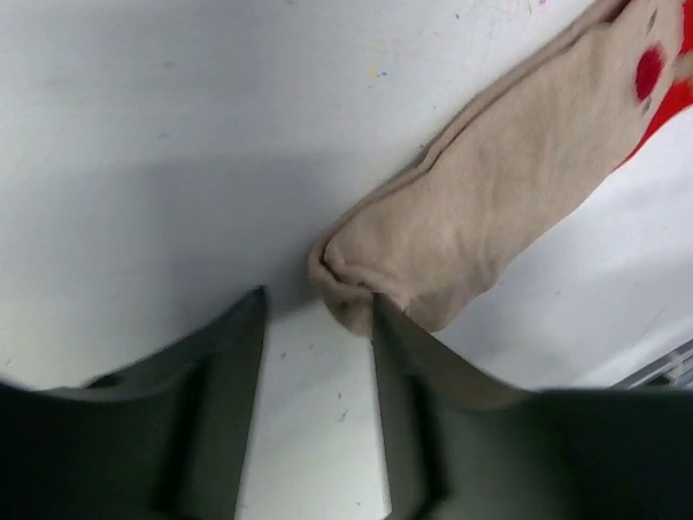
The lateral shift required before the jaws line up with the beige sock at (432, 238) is 43 millimeters right.
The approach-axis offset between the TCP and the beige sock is 33 millimeters.
